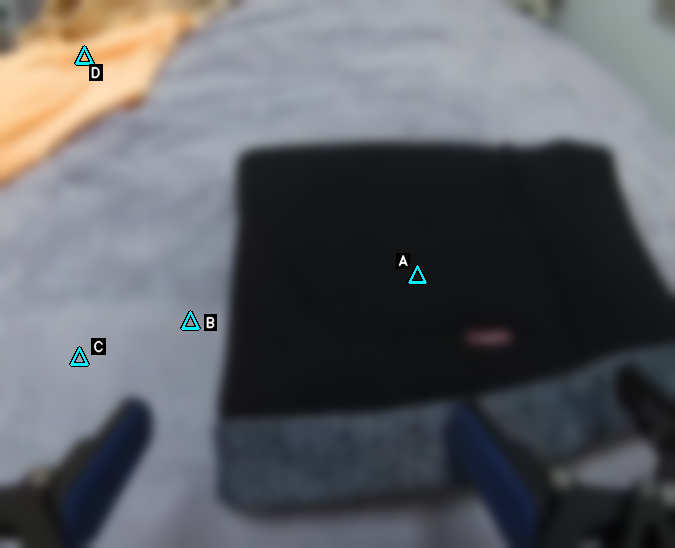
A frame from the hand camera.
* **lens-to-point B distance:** 8 inches
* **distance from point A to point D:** 26 inches
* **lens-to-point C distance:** 7 inches
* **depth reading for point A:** 6 inches
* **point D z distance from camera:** 16 inches
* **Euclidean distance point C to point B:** 3 inches
